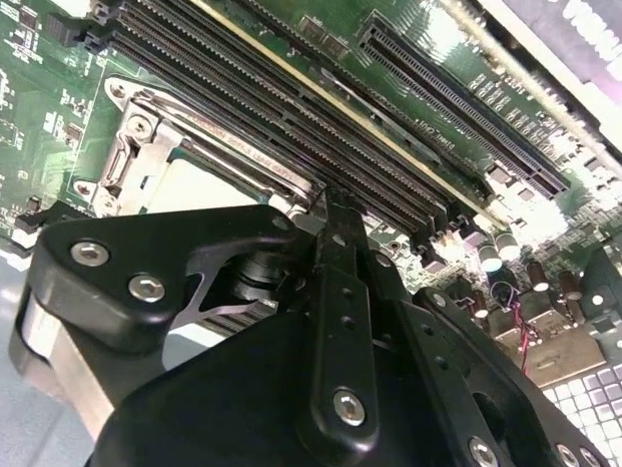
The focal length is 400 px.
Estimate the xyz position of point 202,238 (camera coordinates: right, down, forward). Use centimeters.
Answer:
(-2.4, 0.1, 8.9)

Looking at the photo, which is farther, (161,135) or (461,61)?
(161,135)

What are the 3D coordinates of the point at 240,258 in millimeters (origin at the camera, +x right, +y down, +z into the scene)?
(-19, 7, 106)

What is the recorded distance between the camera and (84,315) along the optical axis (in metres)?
0.07

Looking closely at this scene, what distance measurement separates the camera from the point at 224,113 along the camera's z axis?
0.14 meters

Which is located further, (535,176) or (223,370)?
(535,176)

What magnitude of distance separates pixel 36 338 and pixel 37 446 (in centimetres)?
13.3

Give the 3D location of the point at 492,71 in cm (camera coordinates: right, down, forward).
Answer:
(5.7, -5.1, 12.4)

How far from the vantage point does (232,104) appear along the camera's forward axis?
0.14m

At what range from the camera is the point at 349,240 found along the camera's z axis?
0.399ft

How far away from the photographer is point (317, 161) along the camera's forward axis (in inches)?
5.88

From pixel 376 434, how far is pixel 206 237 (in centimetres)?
5.4

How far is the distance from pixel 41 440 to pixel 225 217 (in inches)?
5.79

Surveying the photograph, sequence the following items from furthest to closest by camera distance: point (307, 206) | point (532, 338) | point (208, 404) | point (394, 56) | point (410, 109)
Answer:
point (532, 338), point (307, 206), point (410, 109), point (394, 56), point (208, 404)

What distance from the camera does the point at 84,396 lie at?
0.214 ft

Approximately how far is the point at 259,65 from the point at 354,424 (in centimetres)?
11.0

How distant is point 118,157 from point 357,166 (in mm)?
92

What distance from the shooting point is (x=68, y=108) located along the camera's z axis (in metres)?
0.15

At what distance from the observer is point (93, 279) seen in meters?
0.07

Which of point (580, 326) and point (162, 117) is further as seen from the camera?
point (580, 326)

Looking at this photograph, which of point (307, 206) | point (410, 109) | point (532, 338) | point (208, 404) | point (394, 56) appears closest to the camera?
point (208, 404)

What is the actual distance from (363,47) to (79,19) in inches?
3.26

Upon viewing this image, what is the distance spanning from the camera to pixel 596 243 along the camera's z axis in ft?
0.54
